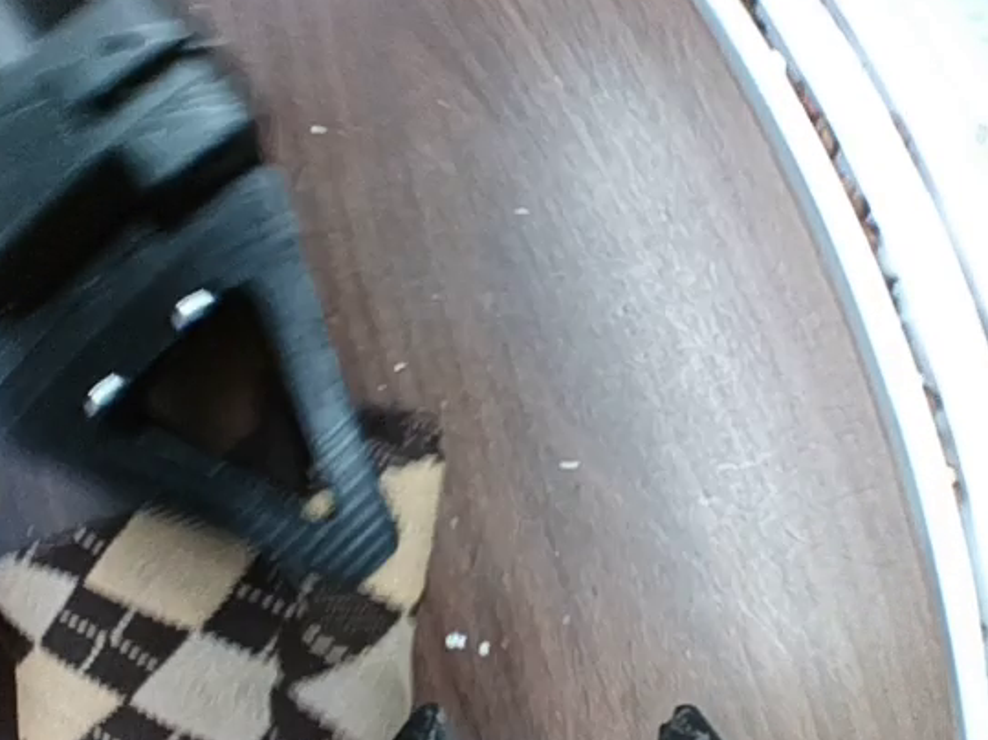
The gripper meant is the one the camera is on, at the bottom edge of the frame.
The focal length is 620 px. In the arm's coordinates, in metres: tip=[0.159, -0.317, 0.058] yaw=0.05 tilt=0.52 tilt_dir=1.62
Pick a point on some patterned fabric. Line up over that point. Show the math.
Patterned fabric: at (136, 640)
Spot straight below the gripper: (555, 651)
Offset right in the picture: about -0.116 m
Offset up in the picture: about -0.005 m
Picture right, in the arm's axes = (cos(yaw), sin(yaw)) = (cos(0.05), sin(0.05)) = (0.999, 0.050)
Picture up, in the arm's axes = (-sin(yaw), cos(yaw)) = (-0.050, 0.999)
Move = offset right * picture right + offset up * picture up = -0.116 * (0.999, 0.050) + (-0.005) * (-0.050, 0.999) = (-0.116, -0.011) m
Target = tip + move = (0.159, -0.317) + (-0.116, -0.011) = (0.043, -0.328) m
Distance to move = sqrt((-0.116)^2 + (-0.011)^2) = 0.117 m
Lined up before moving (within 0.02 m)? 0.117 >= 0.02, so no
